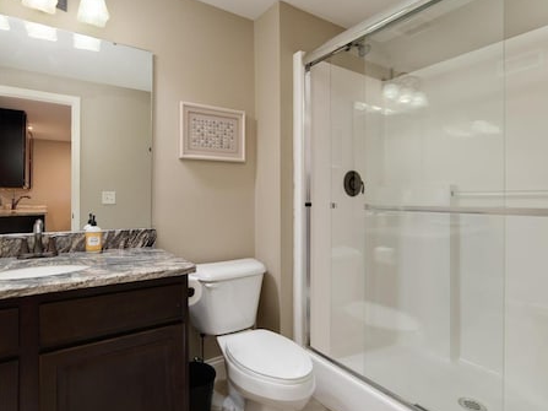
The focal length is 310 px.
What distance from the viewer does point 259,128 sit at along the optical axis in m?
2.04

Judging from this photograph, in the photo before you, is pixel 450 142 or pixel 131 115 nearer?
pixel 131 115

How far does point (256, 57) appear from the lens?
6.69 ft

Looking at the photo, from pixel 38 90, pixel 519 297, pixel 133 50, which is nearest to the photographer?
pixel 38 90

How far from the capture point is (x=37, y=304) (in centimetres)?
88

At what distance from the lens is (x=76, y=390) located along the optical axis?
0.97 metres

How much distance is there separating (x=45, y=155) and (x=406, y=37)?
7.27 ft

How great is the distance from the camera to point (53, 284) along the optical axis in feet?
2.92

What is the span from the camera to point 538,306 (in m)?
1.82

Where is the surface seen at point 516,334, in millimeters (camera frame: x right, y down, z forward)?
(1298, 698, 1906)

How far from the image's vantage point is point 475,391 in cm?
189

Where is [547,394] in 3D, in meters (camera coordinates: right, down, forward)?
(1.32, 0.93, 1.75)

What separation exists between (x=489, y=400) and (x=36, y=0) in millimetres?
2973

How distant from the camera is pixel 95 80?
4.85ft

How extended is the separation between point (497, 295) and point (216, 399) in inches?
66.9

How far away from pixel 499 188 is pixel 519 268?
450mm

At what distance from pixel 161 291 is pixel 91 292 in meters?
0.25

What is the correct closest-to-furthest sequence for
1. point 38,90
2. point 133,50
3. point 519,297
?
point 38,90
point 133,50
point 519,297

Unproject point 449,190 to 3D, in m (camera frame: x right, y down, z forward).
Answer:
(1.09, -0.10, 2.14)

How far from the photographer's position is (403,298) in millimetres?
2277

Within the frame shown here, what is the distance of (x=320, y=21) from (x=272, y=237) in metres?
1.48

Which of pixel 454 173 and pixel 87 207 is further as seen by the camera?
pixel 454 173
